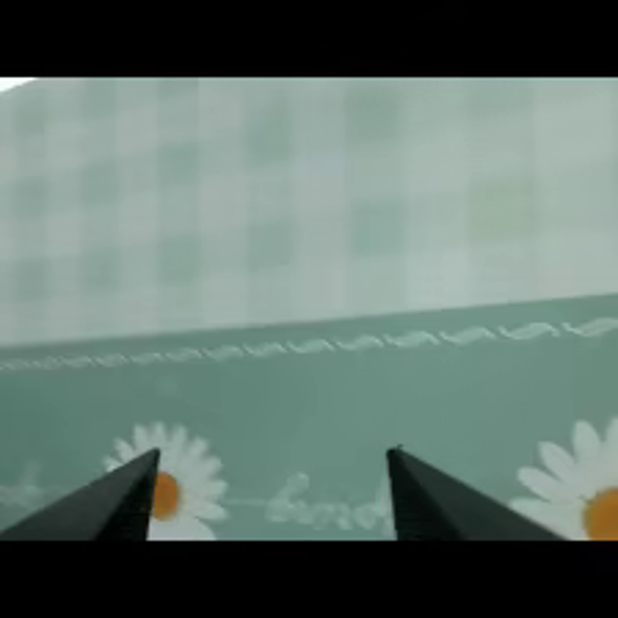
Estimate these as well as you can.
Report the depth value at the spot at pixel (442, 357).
Approximately 40.3 centimetres.
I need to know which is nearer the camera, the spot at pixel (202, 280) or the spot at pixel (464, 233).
The spot at pixel (464, 233) sits closer.
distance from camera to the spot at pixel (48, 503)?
Its depth is about 55.7 centimetres.
